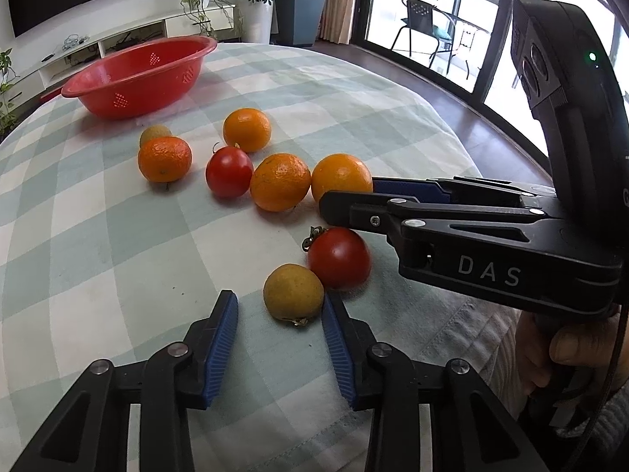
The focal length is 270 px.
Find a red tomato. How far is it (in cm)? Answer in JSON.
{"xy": [230, 168], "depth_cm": 15.8}
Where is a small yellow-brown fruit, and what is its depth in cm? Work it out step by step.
Position in the image: (292, 292)
Edge pixels: (284, 320), (302, 267)
Span in the image = √((302 − 284)² + (320 − 267)²) = 56 px
Actual span ≈ 2.5 cm
Distance from the camera = focal length × actual span / span in the image = 270 × 2.5 / 56 = 12.1 cm
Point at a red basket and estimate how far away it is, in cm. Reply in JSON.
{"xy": [133, 82], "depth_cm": 19.4}
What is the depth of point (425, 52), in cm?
192.9
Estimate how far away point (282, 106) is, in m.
0.255
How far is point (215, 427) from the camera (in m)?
0.089
